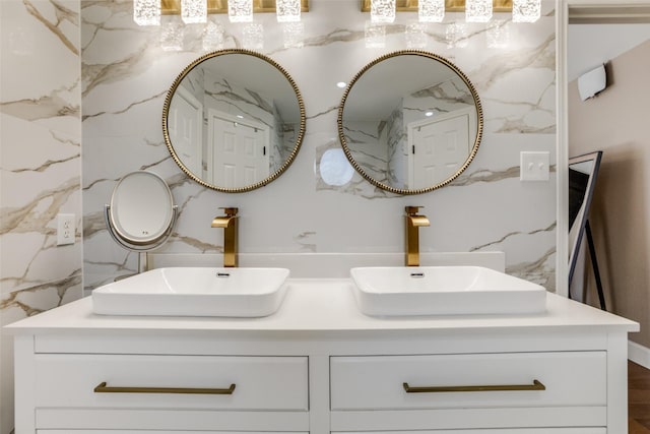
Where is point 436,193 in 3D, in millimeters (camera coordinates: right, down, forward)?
(453, -95, 1435)

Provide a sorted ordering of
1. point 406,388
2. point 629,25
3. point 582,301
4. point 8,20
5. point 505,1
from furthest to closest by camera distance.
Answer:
point 582,301, point 629,25, point 505,1, point 8,20, point 406,388

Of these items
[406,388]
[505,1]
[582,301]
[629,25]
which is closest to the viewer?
[406,388]

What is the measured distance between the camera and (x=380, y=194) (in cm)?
144

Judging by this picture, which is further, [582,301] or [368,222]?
[582,301]

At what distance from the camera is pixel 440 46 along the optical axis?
4.71 ft

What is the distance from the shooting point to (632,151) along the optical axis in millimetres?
2469

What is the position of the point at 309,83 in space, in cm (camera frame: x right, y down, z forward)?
(-6, -54, 143)

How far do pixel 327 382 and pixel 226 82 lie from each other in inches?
46.5

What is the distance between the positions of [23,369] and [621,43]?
3552mm

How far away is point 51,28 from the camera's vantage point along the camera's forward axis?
129cm

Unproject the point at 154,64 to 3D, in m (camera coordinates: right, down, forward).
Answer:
(-0.70, -0.62, 1.44)

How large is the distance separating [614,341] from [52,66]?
6.49 ft

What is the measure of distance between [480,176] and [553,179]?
11.5 inches

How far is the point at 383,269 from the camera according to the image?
131 centimetres

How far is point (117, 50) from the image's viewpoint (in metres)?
1.44

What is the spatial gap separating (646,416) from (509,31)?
2.06 metres

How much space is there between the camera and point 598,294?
8.64ft

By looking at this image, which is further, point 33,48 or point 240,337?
point 33,48

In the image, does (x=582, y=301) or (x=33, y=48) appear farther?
(x=582, y=301)

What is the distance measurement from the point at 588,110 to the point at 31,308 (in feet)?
12.4

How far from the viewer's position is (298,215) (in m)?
1.44

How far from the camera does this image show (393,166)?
143 centimetres
